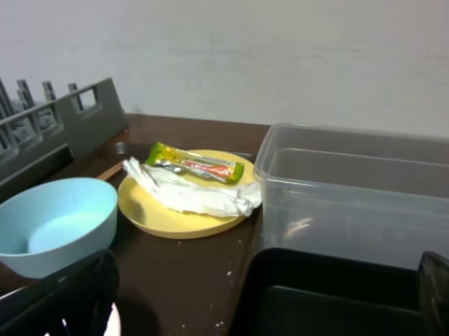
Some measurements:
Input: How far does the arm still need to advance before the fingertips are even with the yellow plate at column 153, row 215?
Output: Approximately 9.4 in.
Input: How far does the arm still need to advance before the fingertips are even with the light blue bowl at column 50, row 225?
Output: Approximately 8.3 in.
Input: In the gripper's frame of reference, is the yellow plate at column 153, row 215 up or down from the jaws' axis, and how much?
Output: The gripper should go 5.4 in down.
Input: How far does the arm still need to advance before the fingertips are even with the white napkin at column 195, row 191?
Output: Approximately 9.5 in.
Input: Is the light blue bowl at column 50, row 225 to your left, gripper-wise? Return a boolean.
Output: true
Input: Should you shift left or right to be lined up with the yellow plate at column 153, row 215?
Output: That's left.
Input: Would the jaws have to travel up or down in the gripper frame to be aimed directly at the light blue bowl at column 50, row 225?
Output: It's down in the gripper's frame.
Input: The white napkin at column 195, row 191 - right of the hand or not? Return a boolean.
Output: false
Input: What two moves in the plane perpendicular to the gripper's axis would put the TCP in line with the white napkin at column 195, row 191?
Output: It's 3.2 in left and 4.1 in down.
